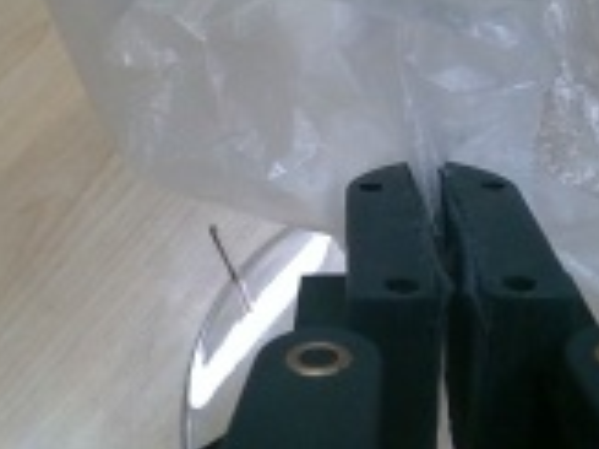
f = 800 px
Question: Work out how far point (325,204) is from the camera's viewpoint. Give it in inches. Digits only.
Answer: 6.0

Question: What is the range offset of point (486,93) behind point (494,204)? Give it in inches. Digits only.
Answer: 1.7

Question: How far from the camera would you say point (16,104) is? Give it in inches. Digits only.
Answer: 11.9

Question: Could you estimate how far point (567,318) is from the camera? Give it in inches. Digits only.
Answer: 3.1

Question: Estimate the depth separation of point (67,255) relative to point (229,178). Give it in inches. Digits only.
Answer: 4.3

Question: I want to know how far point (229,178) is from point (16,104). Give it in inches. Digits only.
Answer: 6.7

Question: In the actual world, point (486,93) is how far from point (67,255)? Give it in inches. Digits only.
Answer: 6.7

